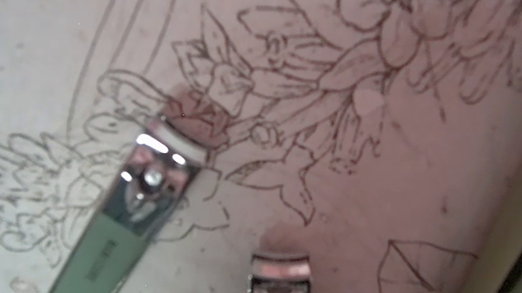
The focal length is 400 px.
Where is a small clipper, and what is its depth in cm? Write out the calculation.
Position in the image: (167, 157)
Opposite edges: (94, 215), (145, 249)
Apparent span = √((145 − 94)² + (249 − 215)²) = 61 px
Physical span ≈ 1.1 cm
Depth = focal length × physical span ÷ apparent span = 400 × 1.1 ÷ 61 = 7.2 cm
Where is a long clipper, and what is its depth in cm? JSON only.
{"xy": [282, 273], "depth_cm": 8.2}
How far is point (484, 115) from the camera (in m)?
0.078
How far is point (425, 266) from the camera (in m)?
0.089
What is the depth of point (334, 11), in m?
0.073
